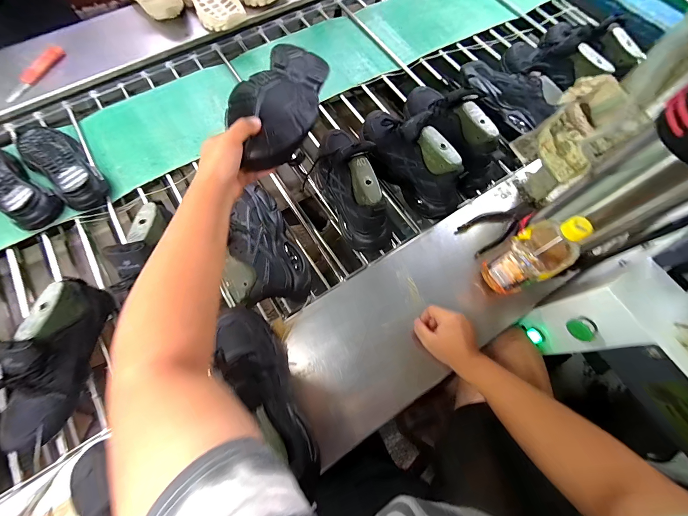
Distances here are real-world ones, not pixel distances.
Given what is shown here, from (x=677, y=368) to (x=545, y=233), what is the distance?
0.24 m

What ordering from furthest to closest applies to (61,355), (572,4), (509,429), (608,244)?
(572,4)
(608,244)
(61,355)
(509,429)

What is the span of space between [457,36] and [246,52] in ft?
2.20

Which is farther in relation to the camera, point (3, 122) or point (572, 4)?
point (572, 4)

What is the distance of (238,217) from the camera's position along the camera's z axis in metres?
0.57

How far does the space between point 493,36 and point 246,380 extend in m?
1.22

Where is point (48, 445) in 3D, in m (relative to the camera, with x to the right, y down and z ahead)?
(-0.492, 0.312, 0.485)

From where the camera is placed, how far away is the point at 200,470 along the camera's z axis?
0.19 metres

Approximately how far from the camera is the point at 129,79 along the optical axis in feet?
2.78

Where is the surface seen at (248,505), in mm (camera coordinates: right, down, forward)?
(-55, 142, 167)

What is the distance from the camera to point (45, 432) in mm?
484

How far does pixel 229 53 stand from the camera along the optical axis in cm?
89.0

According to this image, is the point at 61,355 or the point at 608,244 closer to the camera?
the point at 61,355

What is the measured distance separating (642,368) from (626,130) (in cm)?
35.4

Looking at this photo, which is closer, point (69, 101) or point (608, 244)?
point (608, 244)

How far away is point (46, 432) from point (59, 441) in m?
0.03

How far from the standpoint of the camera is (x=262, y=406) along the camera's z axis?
1.243 ft

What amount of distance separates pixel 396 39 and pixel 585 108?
0.71 m

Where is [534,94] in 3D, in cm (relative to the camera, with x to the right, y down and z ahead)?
(46.1, -39.6, 70.7)

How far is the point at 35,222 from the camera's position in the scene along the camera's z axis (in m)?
0.65

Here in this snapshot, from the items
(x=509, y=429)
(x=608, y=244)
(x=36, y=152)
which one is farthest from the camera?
(x=36, y=152)

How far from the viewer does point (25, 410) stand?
48.2 centimetres

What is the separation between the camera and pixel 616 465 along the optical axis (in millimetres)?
338
